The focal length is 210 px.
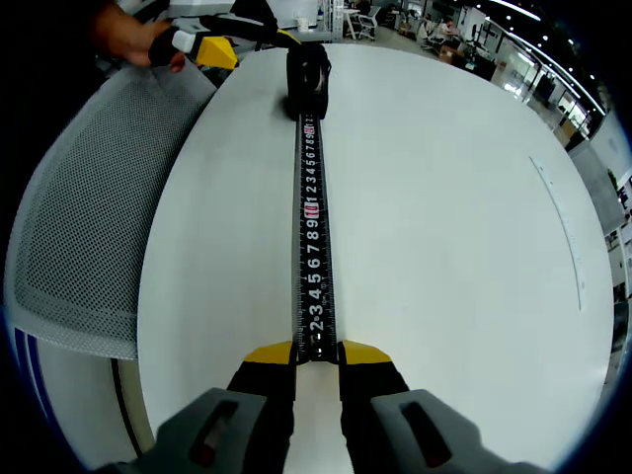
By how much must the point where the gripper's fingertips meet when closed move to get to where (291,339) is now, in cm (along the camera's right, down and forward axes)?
(-2.3, 0.1, 0.2)

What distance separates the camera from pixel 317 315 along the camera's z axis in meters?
0.116

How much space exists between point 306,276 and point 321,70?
0.667ft

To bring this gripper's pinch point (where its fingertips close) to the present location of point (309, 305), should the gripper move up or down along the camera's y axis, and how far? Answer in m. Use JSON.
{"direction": "up", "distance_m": 0.026}

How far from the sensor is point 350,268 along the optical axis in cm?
14.6

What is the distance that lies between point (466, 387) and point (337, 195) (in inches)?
7.77

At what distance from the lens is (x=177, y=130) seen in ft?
0.724

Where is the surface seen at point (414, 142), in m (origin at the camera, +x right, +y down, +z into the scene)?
(0.106, -0.114, 0.197)

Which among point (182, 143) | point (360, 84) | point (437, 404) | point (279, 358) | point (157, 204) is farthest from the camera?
point (360, 84)

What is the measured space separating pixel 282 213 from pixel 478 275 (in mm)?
175

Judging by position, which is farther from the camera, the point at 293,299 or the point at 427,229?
the point at 427,229

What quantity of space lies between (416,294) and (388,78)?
1.184 feet

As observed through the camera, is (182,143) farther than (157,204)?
Yes

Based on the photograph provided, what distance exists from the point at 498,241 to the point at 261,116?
0.304m

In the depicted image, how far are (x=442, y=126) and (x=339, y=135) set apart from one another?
0.154 metres

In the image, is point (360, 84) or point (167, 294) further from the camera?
point (360, 84)

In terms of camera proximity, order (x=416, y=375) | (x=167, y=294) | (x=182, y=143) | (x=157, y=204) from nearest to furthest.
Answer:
(x=416, y=375), (x=167, y=294), (x=157, y=204), (x=182, y=143)

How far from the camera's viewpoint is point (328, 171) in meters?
0.179

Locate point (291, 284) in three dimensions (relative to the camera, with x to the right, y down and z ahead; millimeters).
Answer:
(-19, 28, 141)

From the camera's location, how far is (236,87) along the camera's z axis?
265 mm

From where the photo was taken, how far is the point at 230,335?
0.128 m

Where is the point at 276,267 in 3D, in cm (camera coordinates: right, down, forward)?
(-3.1, 1.6, 14.7)

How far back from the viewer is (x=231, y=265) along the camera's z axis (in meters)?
0.147

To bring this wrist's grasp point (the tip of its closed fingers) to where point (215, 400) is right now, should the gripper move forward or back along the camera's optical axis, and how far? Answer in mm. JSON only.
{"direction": "back", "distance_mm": 76}

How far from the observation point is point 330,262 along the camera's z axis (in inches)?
5.15

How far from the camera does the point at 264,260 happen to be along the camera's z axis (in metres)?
0.149

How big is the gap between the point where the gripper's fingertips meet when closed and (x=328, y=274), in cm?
4.4
